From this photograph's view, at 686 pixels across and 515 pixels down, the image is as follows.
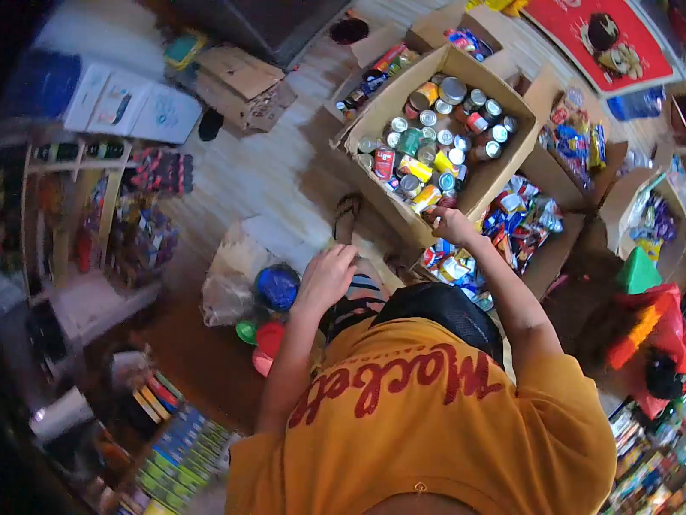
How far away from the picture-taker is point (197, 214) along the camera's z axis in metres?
1.282

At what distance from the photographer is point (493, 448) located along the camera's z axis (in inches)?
5.40

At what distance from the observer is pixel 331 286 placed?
0.397 m

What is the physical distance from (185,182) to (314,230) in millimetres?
813

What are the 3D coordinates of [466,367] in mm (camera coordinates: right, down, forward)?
(122, 113, 228)

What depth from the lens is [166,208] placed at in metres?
1.253

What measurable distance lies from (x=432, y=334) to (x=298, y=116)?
118.8cm

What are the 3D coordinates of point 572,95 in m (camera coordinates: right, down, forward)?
(0.850, -0.634, 0.563)

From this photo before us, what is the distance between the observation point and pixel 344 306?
62.4 centimetres

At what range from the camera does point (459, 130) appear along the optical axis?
74.2 cm

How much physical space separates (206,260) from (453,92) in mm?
1413

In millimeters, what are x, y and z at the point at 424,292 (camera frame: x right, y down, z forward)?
(131, 57, 408)

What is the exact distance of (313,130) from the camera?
3.790ft

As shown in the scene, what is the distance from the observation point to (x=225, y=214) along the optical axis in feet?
4.198

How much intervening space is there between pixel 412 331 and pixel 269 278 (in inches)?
27.16

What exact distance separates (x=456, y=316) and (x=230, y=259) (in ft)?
2.816

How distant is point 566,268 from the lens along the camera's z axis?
76.9cm
